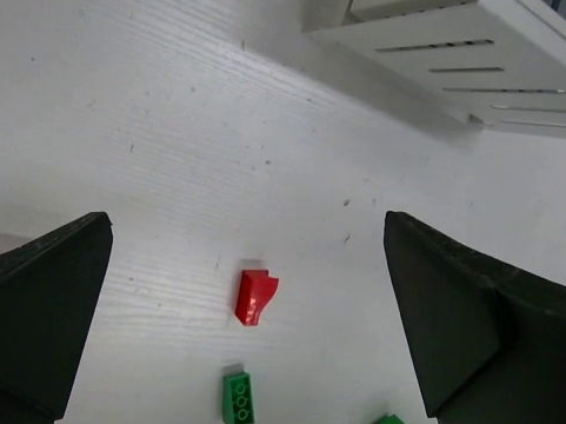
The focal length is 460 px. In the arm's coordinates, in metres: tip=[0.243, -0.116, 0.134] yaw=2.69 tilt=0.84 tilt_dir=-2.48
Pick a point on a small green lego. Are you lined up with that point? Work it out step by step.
Small green lego: at (237, 385)
Going straight down, the gripper lands at: (153, 170)
Gap right in the picture ~ 0.048 m
Gap up in the picture ~ -0.148 m
Picture right, in the arm's axes = (cos(yaw), sin(yaw)) = (cos(2.69), sin(2.69)) = (-0.900, 0.436)
Picture up, in the arm's axes = (-sin(yaw), cos(yaw)) = (-0.436, -0.900)
Move = gap right * picture right + gap up * picture up = 0.048 * (-0.900, 0.436) + (-0.148) * (-0.436, -0.900) = (0.021, 0.154) m
Goal = tip + move = (0.243, -0.116) + (0.021, 0.154) = (0.264, 0.038) m
Distance to move = sqrt(0.021**2 + 0.154**2) = 0.155 m
Lined up (within 0.02 m)? 0.155 >= 0.02, so no
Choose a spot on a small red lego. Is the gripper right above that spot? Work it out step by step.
Small red lego: at (257, 291)
Going straight down, the gripper lands at: (153, 170)
Gap right in the picture ~ 0.060 m
Gap up in the picture ~ -0.080 m
Picture right, in the arm's axes = (cos(yaw), sin(yaw)) = (cos(2.69), sin(2.69)) = (-0.900, 0.436)
Picture up, in the arm's axes = (-sin(yaw), cos(yaw)) = (-0.436, -0.900)
Move = gap right * picture right + gap up * picture up = 0.060 * (-0.900, 0.436) + (-0.080) * (-0.436, -0.900) = (-0.019, 0.098) m
Goal = tip + move = (0.243, -0.116) + (-0.019, 0.098) = (0.224, -0.018) m
Distance to move = sqrt((-0.019)**2 + 0.098**2) = 0.100 m
Lined up (within 0.02 m)? 0.100 >= 0.02, so no
